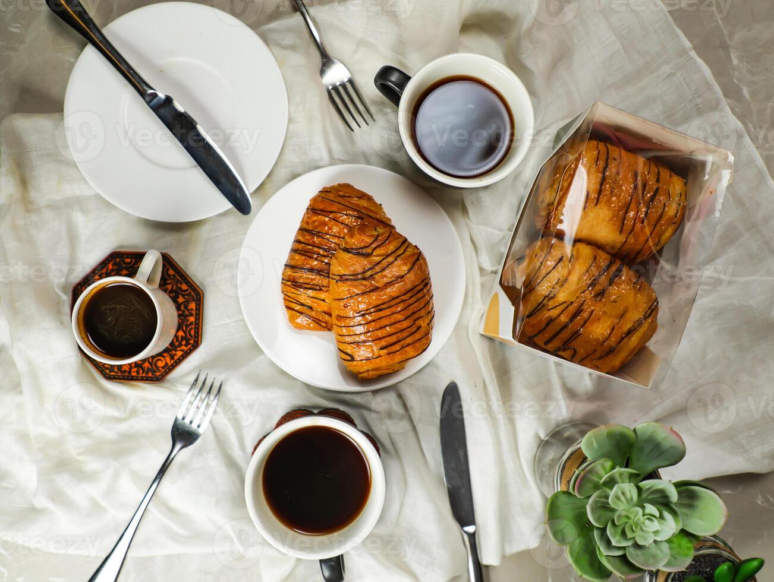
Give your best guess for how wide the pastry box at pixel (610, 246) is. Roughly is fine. Looks like 12 cm.
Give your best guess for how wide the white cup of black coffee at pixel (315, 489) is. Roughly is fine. Looks like 10 cm.
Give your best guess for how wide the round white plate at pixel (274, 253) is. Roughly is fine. Looks like 17 cm.
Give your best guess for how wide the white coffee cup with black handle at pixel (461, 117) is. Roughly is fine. Looks like 10 cm.
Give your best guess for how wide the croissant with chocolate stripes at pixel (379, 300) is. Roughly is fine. Looks like 7 cm.
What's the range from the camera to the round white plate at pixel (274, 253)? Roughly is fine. It's about 55 cm away.
